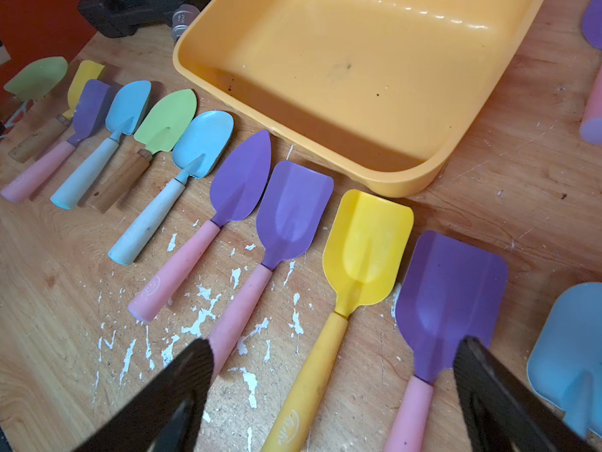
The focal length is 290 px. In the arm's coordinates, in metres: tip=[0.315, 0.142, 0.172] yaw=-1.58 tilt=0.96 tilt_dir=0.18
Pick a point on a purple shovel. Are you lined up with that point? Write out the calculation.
Purple shovel: pixel (454, 286)
Going straight down, the gripper lands at: (386, 350)
Offset right in the image: about 0.058 m
Offset up in the image: about 0.044 m
Image right, in the arm's axes = (cos(yaw), sin(yaw)) = (cos(-1.58), sin(-1.58)) = (-0.009, -1.000)
Image up, in the arm's axes = (-sin(yaw), cos(yaw)) = (1.000, -0.009)
Move = offset right * image right + offset up * image up = 0.058 * (-0.009, -1.000) + 0.044 * (1.000, -0.009) = (0.043, -0.058) m
New position = tip + move = (0.315, 0.142) + (0.043, -0.058) = (0.358, 0.084) m
Length of the move = sqrt(0.043^2 + (-0.058)^2) = 0.072 m
Lined up (within 0.02 m)? 0.072 >= 0.02, so no
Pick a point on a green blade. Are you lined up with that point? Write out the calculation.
Green blade: pixel (159, 132)
Going straight down, the gripper lands at: (386, 350)
Offset right in the image: about -0.296 m
Offset up in the image: about 0.253 m
Image right, in the arm's axes = (cos(yaw), sin(yaw)) = (cos(-1.58), sin(-1.58)) = (-0.009, -1.000)
Image up, in the arm's axes = (-sin(yaw), cos(yaw)) = (1.000, -0.009)
Move = offset right * image right + offset up * image up = -0.296 * (-0.009, -1.000) + 0.253 * (1.000, -0.009) = (0.256, 0.294) m
New position = tip + move = (0.315, 0.142) + (0.256, 0.294) = (0.571, 0.436) m
Length of the move = sqrt(0.256^2 + 0.294^2) = 0.390 m
Lined up (within 0.02 m)? 0.390 >= 0.02, so no
